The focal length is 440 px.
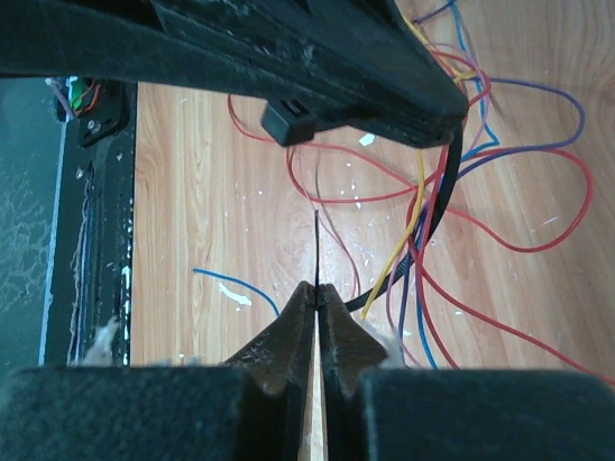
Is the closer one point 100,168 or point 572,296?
point 572,296

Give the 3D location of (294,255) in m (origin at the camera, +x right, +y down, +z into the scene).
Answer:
(-0.008, 0.016, 0.281)

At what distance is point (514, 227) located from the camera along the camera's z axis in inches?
8.35

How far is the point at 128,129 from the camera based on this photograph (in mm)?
431

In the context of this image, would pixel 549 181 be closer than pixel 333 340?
No

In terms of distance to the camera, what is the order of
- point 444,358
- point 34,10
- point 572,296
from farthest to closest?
point 444,358
point 572,296
point 34,10

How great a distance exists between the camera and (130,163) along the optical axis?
41.6 cm

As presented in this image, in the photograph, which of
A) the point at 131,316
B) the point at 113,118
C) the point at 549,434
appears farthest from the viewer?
the point at 113,118

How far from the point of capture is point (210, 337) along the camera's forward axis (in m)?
0.303

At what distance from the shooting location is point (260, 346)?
9.1 centimetres

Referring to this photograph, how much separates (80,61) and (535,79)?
0.706ft

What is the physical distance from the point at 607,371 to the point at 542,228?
2.68 inches

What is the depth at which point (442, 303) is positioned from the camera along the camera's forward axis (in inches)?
8.76

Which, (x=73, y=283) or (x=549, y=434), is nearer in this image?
(x=549, y=434)

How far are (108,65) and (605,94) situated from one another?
0.217 m

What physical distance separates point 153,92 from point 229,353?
0.267 metres

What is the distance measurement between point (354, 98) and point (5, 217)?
0.573 metres

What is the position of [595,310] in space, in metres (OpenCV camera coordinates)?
(0.126, 0.035, 0.185)

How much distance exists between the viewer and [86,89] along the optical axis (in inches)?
18.94

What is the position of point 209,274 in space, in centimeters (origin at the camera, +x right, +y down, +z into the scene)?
(-7.1, 3.2, 31.8)

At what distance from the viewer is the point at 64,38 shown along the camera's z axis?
0.097 metres

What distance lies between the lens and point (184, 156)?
14.48 inches

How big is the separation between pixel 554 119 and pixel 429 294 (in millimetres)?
108
